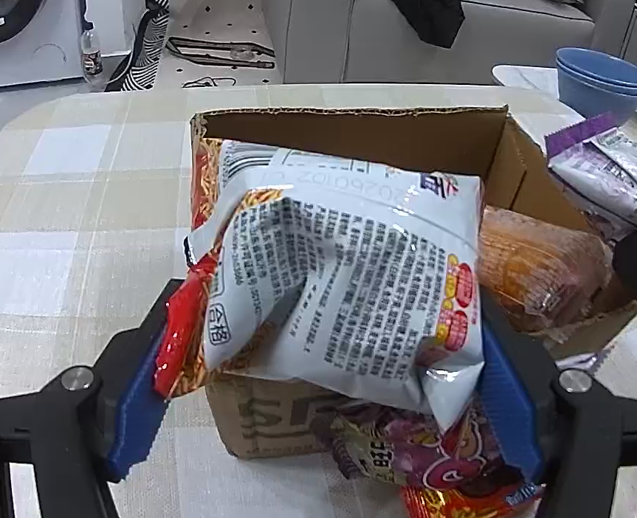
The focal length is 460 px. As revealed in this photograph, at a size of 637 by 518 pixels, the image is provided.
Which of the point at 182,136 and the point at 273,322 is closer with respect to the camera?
the point at 273,322

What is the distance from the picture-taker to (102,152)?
1.475ft

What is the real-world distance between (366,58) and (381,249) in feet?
5.111

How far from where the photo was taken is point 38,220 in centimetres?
37.1

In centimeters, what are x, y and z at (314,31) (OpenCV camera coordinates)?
(-1.7, -74.5, 135.7)

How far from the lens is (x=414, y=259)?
85 millimetres

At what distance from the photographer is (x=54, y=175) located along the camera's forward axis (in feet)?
1.365

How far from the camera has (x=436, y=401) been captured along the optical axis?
84mm

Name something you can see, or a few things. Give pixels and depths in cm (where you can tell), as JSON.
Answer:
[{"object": "purple-edged white snack bag", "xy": [621, 172]}, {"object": "open cardboard box", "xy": [356, 119], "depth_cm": 26.9}, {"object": "orange pack", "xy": [539, 271]}, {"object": "purple packet", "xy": [429, 452]}]

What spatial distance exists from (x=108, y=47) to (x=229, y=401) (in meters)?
1.717

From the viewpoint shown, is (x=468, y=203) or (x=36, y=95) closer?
(x=468, y=203)

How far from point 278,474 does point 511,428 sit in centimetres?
20.1

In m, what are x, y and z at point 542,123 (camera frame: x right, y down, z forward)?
(0.303, -0.172, 0.536)

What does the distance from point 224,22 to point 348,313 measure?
7.881ft

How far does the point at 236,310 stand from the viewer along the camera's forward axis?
8.2 cm

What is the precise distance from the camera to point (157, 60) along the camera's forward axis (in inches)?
65.52

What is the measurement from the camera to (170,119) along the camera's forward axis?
1.656 feet

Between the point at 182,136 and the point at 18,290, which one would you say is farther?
the point at 182,136
